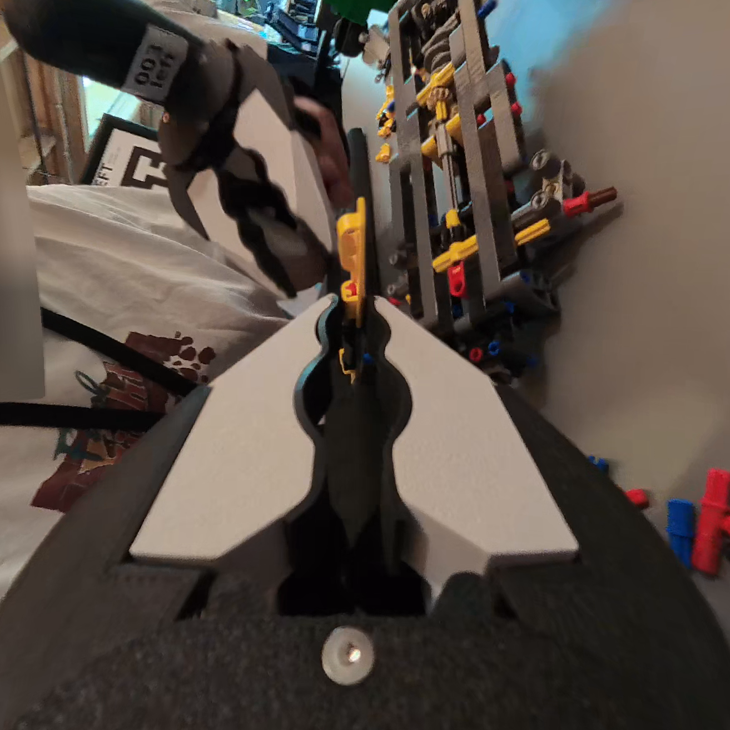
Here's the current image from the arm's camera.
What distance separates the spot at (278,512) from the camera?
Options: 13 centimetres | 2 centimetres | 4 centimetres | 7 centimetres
7 centimetres

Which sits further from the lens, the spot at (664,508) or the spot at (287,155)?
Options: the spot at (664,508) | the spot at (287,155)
the spot at (287,155)

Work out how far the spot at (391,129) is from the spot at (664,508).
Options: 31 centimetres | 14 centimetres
31 centimetres

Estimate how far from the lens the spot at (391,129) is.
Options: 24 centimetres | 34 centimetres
34 centimetres

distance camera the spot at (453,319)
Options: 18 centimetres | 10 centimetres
18 centimetres

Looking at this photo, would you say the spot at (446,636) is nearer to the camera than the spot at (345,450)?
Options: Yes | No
Yes

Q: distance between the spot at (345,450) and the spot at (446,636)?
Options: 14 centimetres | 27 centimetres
27 centimetres

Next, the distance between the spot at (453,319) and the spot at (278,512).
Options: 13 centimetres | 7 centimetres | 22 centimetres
13 centimetres

